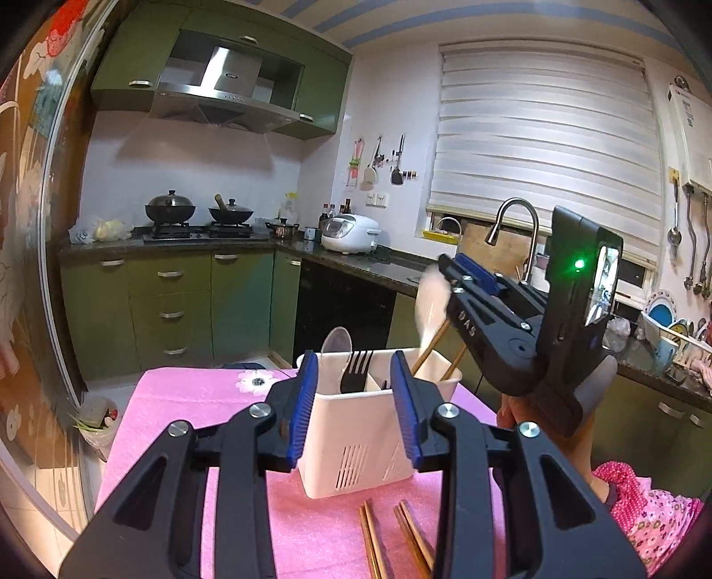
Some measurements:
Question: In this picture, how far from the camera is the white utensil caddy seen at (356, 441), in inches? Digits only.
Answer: 8.2

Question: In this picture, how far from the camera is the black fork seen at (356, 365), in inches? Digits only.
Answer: 10.0

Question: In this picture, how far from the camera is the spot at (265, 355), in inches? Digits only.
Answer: 70.0

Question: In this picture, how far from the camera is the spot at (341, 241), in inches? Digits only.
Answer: 55.3

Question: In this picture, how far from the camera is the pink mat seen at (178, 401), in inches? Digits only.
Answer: 12.7

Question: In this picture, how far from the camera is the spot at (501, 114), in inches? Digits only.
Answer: 44.8

